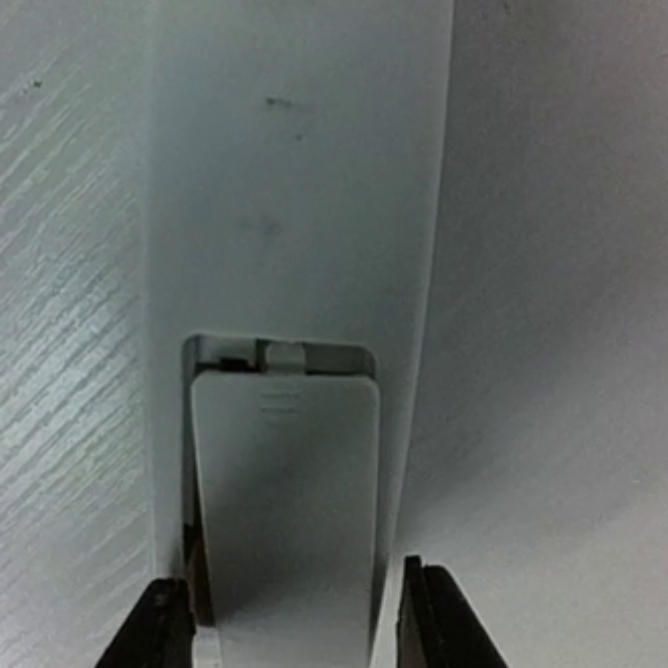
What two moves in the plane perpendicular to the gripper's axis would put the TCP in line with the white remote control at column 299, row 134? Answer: To line the gripper up with the white remote control at column 299, row 134 in its own frame, it should move 0.1 cm right and 6.6 cm up.
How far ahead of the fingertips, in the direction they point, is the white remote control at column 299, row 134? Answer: Along where the gripper points, the separation between its tips and the white remote control at column 299, row 134 is 1.5 cm.
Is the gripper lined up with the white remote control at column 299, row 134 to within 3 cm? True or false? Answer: false
